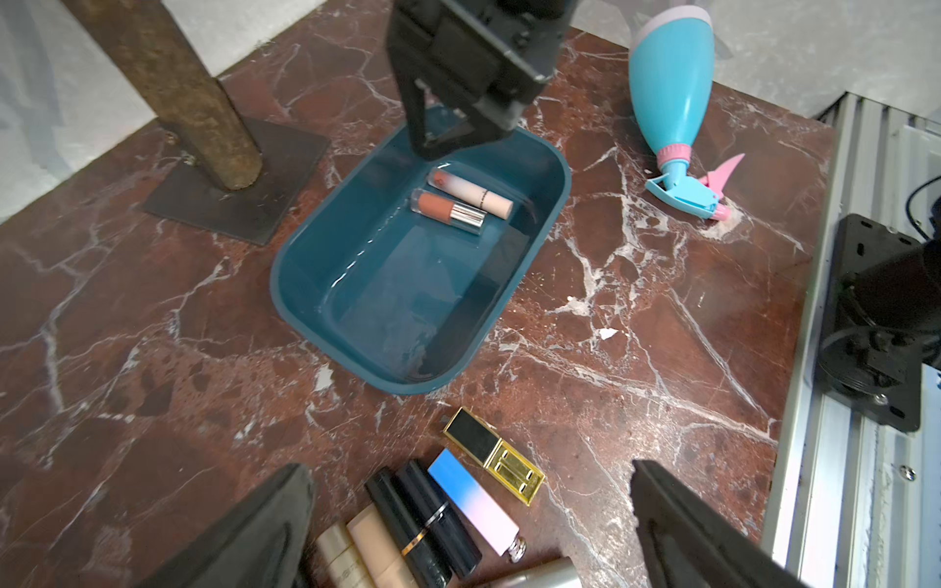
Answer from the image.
(1) Which vertical way does the arm shift, in its camera's picture, to aim straight at the lipstick at (426, 562)?
[a] up
[b] down
Solution: b
(2) Which vertical way does the arm shift, in its camera's picture, to aim straight at the blue spray bottle?
[a] down
[b] up
Solution: b
(3) Operator check: the blue spray bottle left or right of TCP?
[a] right
[b] left
Solution: a
(4) What's the approach-axis offset to the blue spray bottle from the fingertips?
[a] 13.8 inches
[b] 7.5 inches
Solution: a
